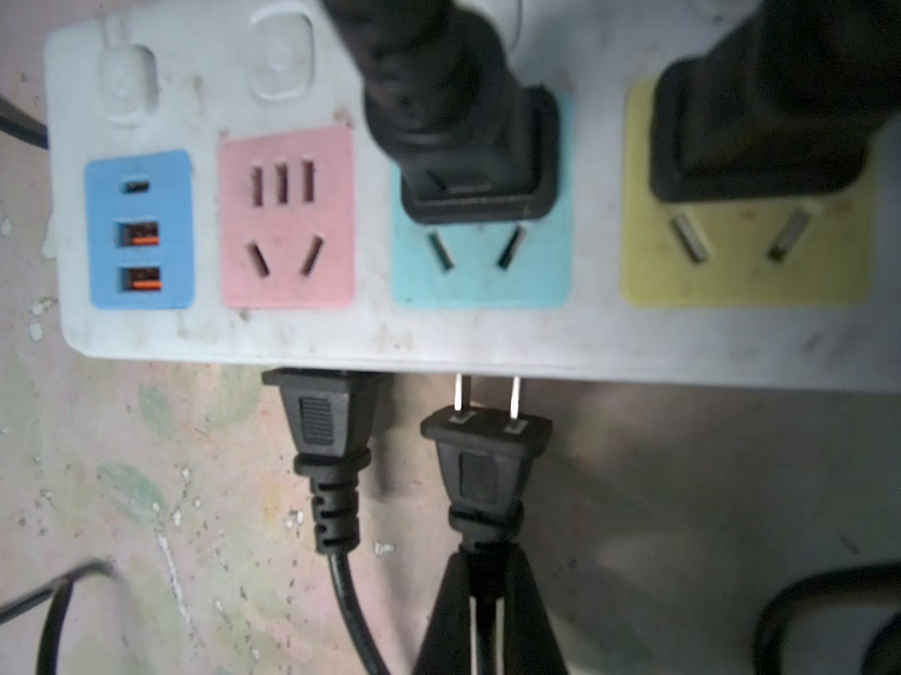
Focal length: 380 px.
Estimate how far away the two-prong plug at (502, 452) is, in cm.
8.3
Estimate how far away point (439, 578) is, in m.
0.107
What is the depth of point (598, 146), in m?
0.067
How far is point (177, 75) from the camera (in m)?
0.085
